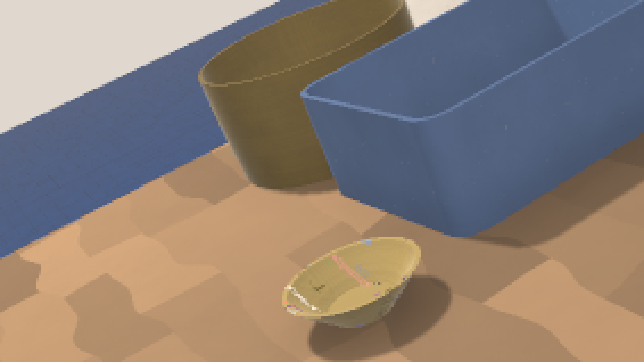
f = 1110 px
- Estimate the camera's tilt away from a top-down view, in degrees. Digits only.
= 70
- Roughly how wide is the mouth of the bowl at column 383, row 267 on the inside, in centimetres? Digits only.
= 8.8
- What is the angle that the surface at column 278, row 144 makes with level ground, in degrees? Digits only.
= 88
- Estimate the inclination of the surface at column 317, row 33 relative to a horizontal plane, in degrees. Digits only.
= 89
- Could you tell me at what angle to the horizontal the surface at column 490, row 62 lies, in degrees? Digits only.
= 90
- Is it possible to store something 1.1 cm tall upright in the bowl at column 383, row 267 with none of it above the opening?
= Yep
